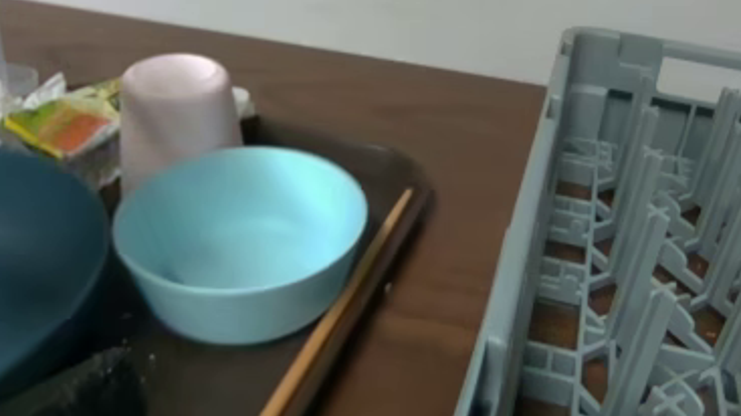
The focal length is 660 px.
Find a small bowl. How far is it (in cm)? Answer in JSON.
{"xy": [241, 225], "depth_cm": 37.2}
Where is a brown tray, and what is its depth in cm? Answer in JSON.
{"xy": [231, 394], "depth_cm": 28.0}
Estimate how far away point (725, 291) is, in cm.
35.3
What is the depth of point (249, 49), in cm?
62.1
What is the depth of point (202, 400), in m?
0.276
